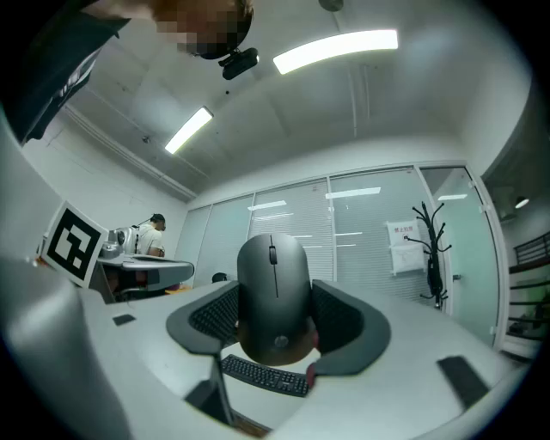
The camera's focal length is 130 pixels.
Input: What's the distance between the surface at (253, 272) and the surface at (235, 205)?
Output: 200 cm
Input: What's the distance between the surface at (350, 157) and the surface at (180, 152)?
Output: 333 cm
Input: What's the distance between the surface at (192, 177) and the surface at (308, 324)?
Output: 379 cm
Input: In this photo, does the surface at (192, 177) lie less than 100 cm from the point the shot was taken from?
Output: no
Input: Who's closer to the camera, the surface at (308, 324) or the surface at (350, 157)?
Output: the surface at (308, 324)
